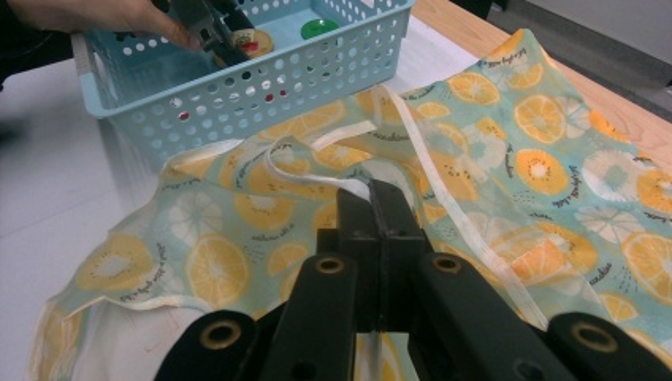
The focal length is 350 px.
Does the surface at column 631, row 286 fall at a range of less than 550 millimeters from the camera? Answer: Yes.
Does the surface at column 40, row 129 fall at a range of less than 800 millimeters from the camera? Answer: Yes.
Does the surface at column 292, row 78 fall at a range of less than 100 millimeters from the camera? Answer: No.
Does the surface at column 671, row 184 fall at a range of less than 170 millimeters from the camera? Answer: No.
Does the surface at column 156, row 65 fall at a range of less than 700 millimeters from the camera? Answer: Yes.
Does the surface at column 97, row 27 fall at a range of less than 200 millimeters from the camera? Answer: No.
